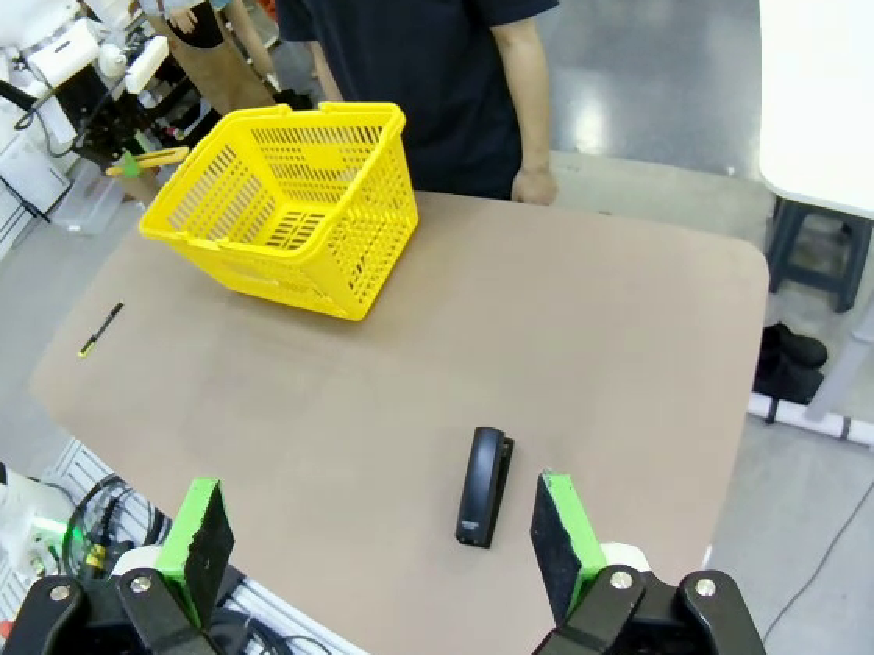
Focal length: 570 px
Operator: how big is the black stapler lengthwise
Measure in cm. Roughly is fine.
Robot: 12cm
Operator: distance from the yellow basket at (289, 205) to the black stapler at (490, 446) (cm)? Roughly is fine.
Robot: 58cm
